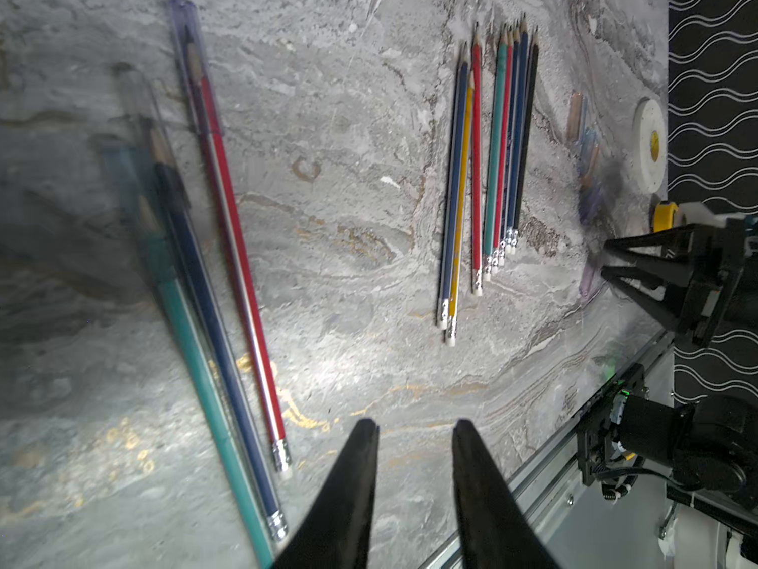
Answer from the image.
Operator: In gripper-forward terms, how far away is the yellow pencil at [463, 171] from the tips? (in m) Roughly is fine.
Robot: about 0.17 meters
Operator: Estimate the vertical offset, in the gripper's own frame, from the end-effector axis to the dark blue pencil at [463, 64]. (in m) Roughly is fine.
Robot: up: 0.09 meters
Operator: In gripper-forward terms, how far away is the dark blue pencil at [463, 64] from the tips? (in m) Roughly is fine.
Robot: about 0.20 meters
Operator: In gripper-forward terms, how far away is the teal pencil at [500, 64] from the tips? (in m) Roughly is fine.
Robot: about 0.23 meters
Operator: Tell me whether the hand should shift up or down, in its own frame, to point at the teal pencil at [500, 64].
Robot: up
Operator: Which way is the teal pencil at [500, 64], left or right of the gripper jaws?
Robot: right
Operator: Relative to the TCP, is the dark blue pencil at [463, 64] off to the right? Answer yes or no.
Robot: yes
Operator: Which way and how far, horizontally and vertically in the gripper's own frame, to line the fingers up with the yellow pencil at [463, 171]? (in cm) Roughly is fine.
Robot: right: 3 centimeters / up: 3 centimeters
